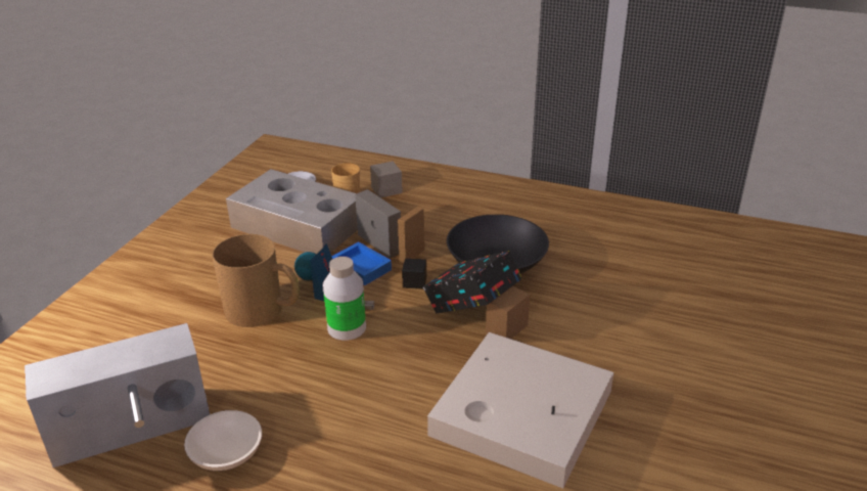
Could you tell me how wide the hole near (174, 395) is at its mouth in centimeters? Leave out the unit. 4.6
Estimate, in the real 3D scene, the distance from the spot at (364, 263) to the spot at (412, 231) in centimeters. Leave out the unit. 8.7
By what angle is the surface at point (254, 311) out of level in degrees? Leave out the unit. 88
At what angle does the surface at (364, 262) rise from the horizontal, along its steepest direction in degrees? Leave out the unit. 1
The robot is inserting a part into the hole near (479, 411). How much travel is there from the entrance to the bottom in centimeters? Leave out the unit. 0.9
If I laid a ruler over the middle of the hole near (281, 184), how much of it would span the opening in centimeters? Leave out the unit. 4.4
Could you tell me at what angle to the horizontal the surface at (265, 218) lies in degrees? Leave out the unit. 90
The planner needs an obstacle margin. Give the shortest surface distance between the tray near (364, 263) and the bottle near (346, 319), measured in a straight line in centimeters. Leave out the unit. 7.1
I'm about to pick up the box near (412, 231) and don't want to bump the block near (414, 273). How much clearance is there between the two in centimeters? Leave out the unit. 2.9
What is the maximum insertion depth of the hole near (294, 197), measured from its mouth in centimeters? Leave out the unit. 1.1
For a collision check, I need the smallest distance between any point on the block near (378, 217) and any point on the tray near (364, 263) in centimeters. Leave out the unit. 1.9
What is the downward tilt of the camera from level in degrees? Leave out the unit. 33
